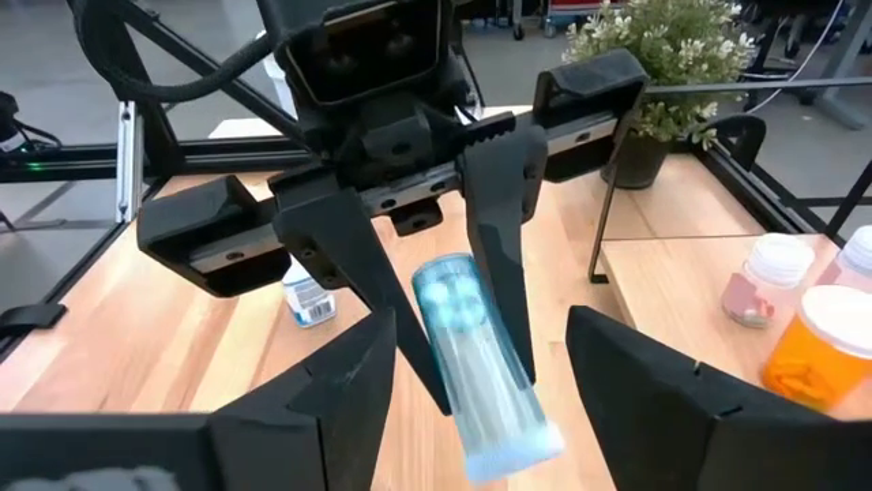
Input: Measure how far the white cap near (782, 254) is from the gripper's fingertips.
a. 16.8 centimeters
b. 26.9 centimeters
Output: b.
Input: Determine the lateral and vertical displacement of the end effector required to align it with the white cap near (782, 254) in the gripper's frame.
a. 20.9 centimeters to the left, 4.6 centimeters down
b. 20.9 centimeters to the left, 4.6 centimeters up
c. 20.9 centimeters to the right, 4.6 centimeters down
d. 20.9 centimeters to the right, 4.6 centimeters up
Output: c.
